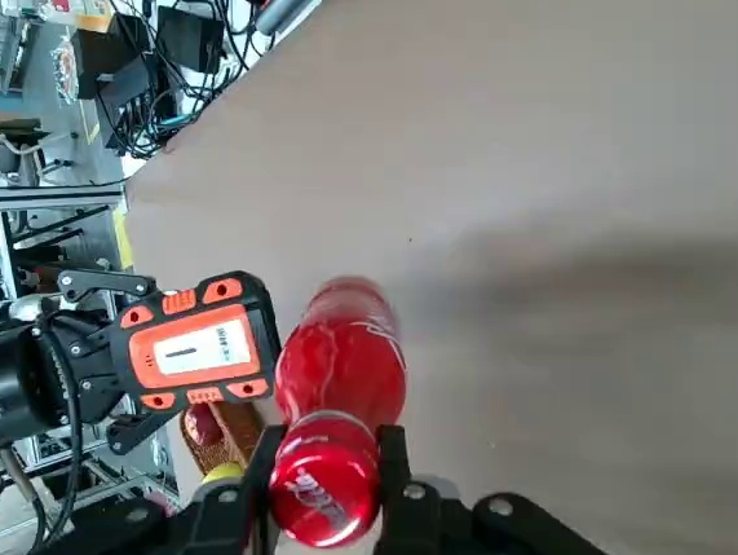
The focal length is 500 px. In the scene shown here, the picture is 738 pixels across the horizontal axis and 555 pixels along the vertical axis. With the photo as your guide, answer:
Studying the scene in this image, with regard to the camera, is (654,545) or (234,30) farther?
(234,30)

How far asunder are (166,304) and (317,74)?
405mm

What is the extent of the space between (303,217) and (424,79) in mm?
253

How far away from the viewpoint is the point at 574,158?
0.39m

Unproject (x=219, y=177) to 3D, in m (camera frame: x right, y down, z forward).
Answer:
(-0.245, -0.163, 0.812)

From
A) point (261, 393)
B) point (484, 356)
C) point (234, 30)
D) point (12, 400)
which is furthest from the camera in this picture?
point (234, 30)

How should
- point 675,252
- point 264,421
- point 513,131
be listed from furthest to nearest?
point 264,421, point 513,131, point 675,252

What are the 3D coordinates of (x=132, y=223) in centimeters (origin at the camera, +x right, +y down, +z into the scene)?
(-55.6, -12.8, 116.5)

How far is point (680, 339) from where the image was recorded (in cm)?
35.1

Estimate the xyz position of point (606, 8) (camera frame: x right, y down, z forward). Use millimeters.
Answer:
(170, -192, 353)

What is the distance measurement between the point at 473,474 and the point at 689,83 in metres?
0.39

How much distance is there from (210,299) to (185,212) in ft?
2.33

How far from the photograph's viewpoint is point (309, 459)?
11.7 cm

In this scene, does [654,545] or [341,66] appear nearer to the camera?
[654,545]

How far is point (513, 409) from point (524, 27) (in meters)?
0.33

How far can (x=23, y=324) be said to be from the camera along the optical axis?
0.38m

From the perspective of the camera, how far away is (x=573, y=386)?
0.41 m

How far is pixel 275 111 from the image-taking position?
2.195 feet

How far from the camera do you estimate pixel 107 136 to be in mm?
1088

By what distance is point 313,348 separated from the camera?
7.02 inches

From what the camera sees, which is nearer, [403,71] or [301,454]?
[301,454]

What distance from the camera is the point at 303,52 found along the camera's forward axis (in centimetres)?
61.0

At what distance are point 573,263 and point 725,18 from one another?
18.4 centimetres
